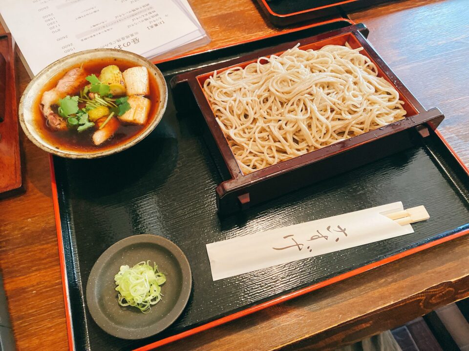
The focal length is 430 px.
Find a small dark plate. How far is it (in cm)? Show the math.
Pixel: (129, 314)
Endpoints: (99, 325), (179, 248)
Size in the image = sqrt((179 - 99)^2 + (325 - 248)^2) = 111 px
Physical size ≈ 9.2 cm
Distance = focal length * physical size / size in the image = 430 * 9.2 / 111 = 35.6 cm
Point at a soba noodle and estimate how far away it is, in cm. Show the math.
Pixel: (299, 103)
Endpoints: (217, 118), (393, 87)
Size in the image = sqrt((393 - 217)^2 + (118 - 87)^2) = 179 px
Physical size ≈ 17.9 cm
Distance = focal length * physical size / size in the image = 430 * 17.9 / 179 = 43.0 cm
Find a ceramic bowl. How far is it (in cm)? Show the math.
Pixel: (61, 69)
Endpoints: (19, 116), (165, 82)
Size in the image = sqrt((165 - 19)^2 + (116 - 82)^2) = 150 px
Physical size ≈ 14.4 cm
Distance = focal length * physical size / size in the image = 430 * 14.4 / 150 = 41.3 cm
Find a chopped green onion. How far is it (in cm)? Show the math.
Pixel: (139, 285)
Endpoints: (118, 296), (163, 273)
Size in the image = sqrt((163 - 118)^2 + (296 - 273)^2) = 51 px
Physical size ≈ 4.2 cm
Distance = focal length * physical size / size in the image = 430 * 4.2 / 51 = 35.4 cm
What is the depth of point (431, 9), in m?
0.565
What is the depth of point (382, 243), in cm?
39.2
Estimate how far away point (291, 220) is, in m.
0.405
